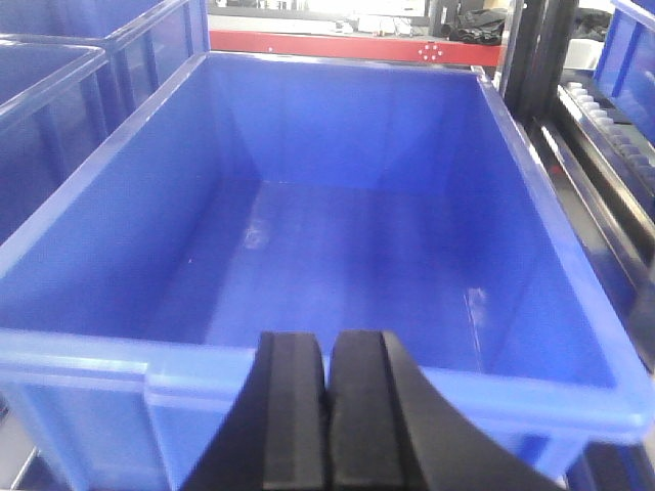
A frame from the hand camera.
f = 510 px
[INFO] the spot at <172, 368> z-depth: 9 inches
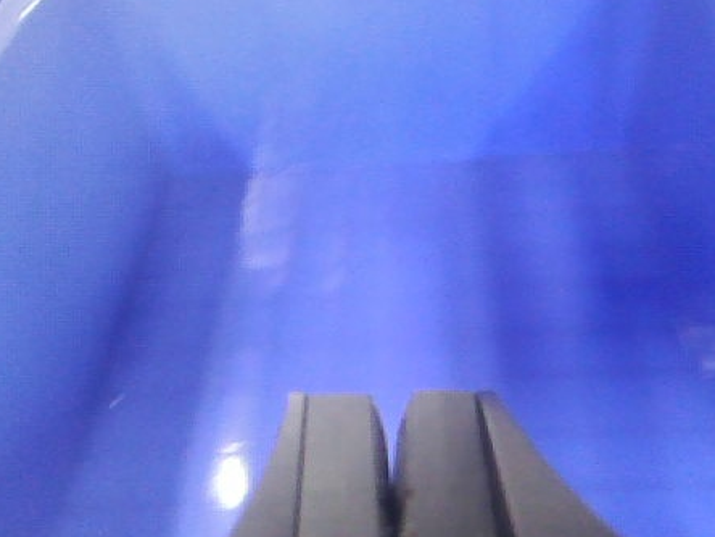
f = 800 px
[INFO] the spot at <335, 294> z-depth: 18 inches
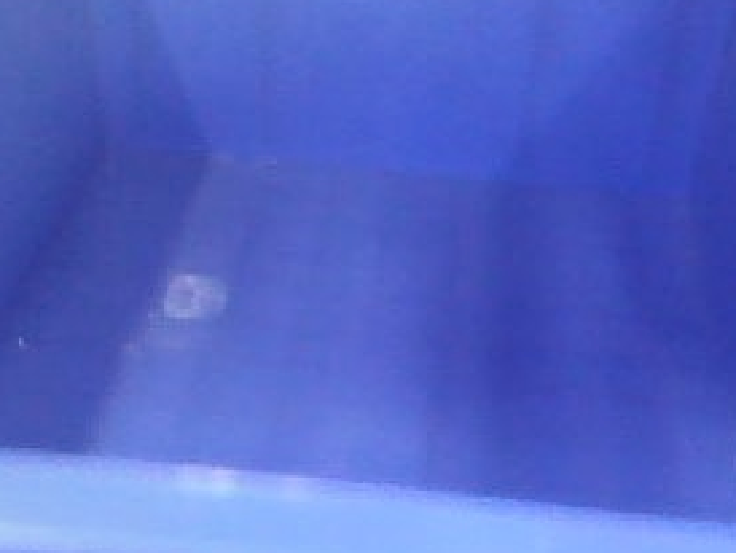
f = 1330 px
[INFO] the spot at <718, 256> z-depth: 24 inches
